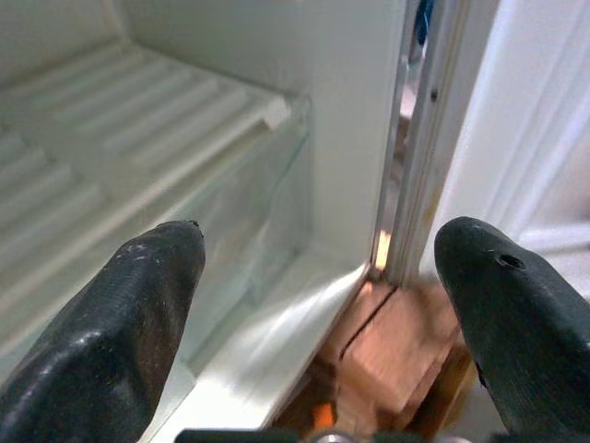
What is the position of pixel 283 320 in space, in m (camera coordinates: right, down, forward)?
(-0.014, 0.111, 0.419)

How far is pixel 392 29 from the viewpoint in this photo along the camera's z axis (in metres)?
0.269

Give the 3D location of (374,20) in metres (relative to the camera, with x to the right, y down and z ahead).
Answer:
(0.057, -0.144, 0.270)

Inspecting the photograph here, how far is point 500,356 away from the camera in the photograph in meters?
0.075

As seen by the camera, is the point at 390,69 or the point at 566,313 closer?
the point at 566,313

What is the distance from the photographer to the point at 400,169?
1.156 feet

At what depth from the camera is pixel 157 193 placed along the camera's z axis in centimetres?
23.5

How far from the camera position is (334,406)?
0.567 m

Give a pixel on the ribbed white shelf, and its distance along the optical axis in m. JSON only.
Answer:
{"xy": [119, 138], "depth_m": 0.268}

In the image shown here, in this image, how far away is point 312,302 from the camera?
436mm

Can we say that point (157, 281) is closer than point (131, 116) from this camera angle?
Yes

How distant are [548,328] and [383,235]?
371 mm

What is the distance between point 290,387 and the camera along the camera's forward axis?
37.9 centimetres

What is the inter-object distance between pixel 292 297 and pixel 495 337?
37.0cm

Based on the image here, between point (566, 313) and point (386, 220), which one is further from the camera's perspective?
point (386, 220)

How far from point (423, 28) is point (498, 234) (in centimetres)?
22.2

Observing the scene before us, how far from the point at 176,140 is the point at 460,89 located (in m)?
0.208

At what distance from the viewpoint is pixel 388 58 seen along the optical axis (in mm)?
285
